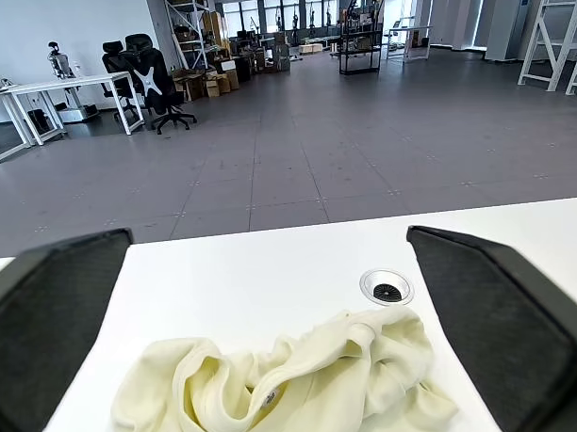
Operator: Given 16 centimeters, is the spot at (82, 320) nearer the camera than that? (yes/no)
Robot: Yes.
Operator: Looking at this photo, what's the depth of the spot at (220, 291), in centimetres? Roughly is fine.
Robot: 38 centimeters.
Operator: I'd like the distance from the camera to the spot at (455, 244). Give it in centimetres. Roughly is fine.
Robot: 7 centimeters.
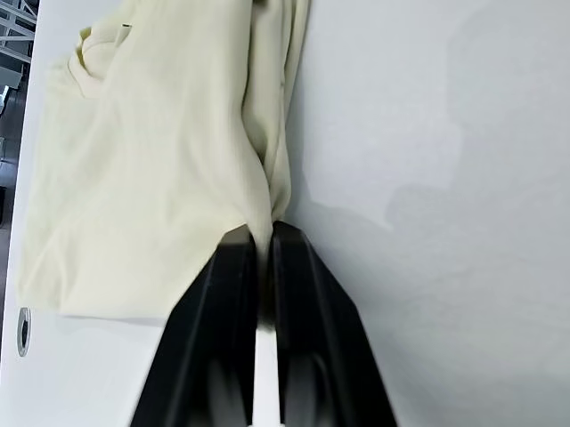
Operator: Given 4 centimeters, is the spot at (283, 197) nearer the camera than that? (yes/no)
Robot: No.
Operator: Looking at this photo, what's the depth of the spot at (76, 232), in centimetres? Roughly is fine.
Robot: 19 centimeters.
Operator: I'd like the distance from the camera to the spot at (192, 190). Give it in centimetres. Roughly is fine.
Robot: 11 centimeters.
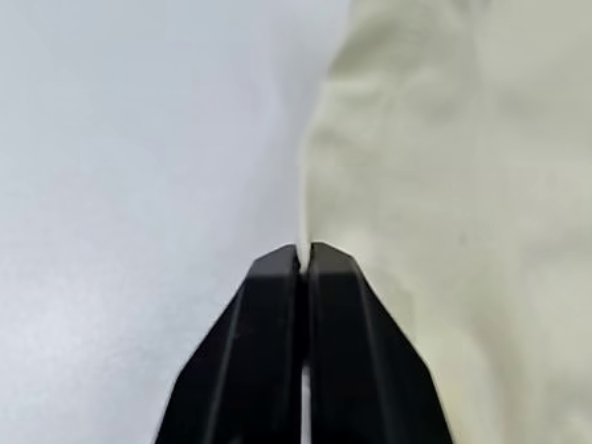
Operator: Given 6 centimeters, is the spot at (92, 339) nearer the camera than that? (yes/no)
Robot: No.
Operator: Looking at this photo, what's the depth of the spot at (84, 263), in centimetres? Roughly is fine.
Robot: 13 centimeters.
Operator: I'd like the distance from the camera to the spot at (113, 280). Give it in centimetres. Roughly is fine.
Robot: 13 centimeters.
